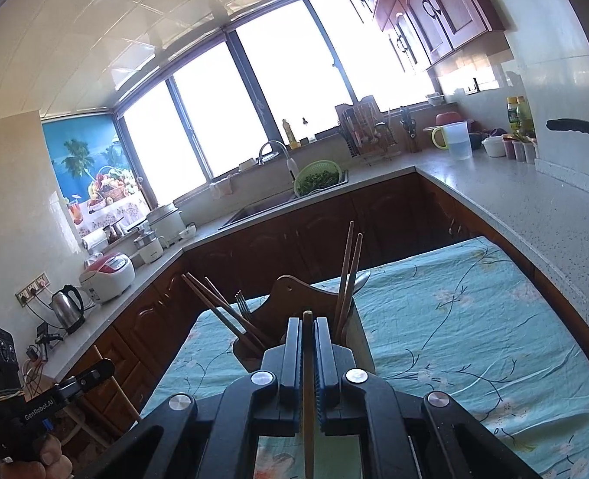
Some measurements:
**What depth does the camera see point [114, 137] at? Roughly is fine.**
Around 197 centimeters.

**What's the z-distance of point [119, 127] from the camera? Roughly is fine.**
Around 202 centimeters.

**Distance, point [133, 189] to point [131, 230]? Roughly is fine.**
Around 48 centimeters.

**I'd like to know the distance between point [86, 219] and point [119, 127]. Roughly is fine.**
Around 105 centimeters.

